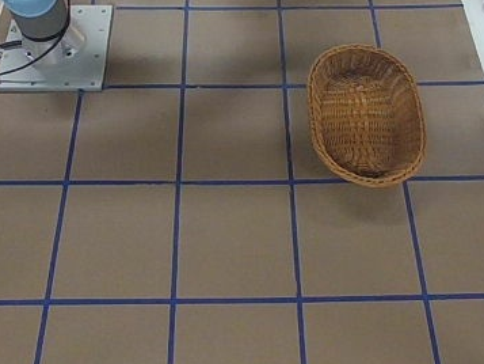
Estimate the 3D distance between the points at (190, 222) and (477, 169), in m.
0.619
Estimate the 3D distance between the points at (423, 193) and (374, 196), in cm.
10.2
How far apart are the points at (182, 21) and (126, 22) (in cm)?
14.2
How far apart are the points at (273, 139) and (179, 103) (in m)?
0.231
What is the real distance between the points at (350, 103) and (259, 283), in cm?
44.2
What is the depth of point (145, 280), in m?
0.964
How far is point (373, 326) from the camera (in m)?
0.921
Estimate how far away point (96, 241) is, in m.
1.003
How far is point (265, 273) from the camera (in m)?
0.969
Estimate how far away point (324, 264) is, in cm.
97.7
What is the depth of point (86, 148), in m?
1.105
